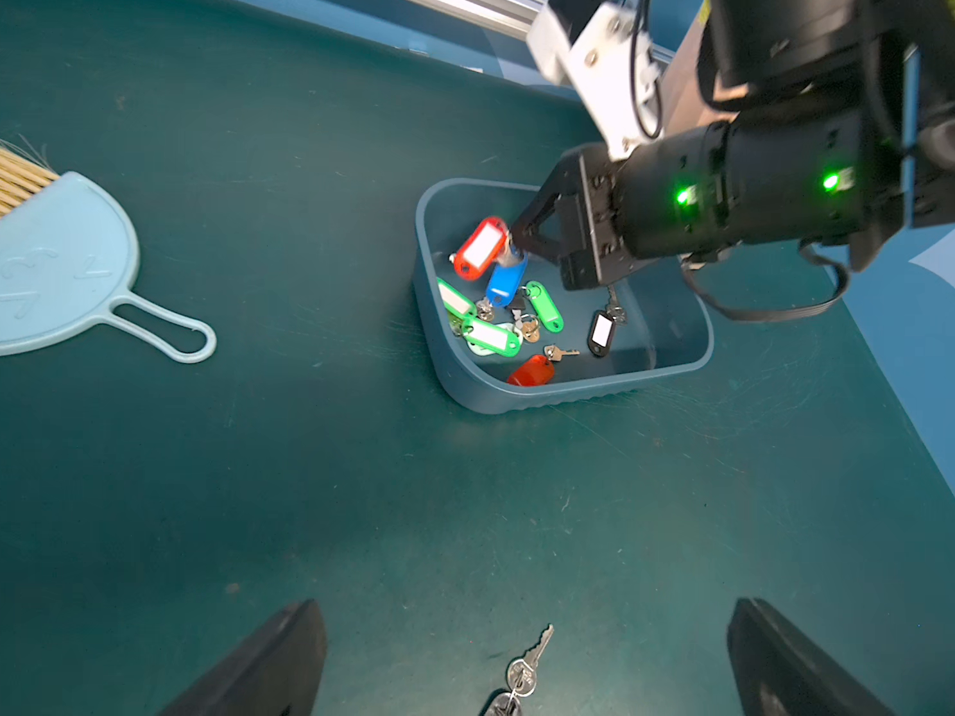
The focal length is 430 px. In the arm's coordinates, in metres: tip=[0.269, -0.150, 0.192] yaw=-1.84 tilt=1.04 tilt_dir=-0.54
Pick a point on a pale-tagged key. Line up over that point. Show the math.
Pale-tagged key: at (519, 674)
Spot straight below the gripper: (390, 610)
Gap right in the image ≈ 0.078 m
Gap up in the image ≈ -0.031 m
Image right, in the arm's axes = (cos(yaw), sin(yaw)) = (cos(-1.84), sin(-1.84)) = (-0.266, -0.964)
Image up, in the arm's axes = (-sin(yaw), cos(yaw)) = (0.964, -0.266)
Move = gap right × image right + gap up × image up = 0.078 × (-0.266, -0.964) + (-0.031) × (0.964, -0.266) = (-0.051, -0.067) m
Goal = tip + move = (0.269, -0.150) + (-0.051, -0.067) = (0.218, -0.217) m
Distance to move = √((-0.051)² + (-0.067)²) = 0.084 m
Lined up to begin with (within 0.02 m)? 0.084 ≥ 0.02, so no
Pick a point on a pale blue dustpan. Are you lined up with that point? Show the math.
Pale blue dustpan: at (40, 276)
Spot straight below the gripper: (390, 610)
Gap right in the image ≈ -0.205 m
Gap up in the image ≈ 0.147 m
Image right, in the arm's axes = (cos(yaw), sin(yaw)) = (cos(-1.84), sin(-1.84)) = (-0.266, -0.964)
Image up, in the arm's axes = (-sin(yaw), cos(yaw)) = (0.964, -0.266)
Move = gap right × image right + gap up × image up = -0.205 × (-0.266, -0.964) + 0.147 × (0.964, -0.266) = (0.196, 0.159) m
Goal = tip + move = (0.269, -0.150) + (0.196, 0.159) = (0.465, 0.009) m
Distance to move = √(0.196² + 0.159²) = 0.252 m
Lined up (within 0.02 m)? 0.252 ≥ 0.02, so no
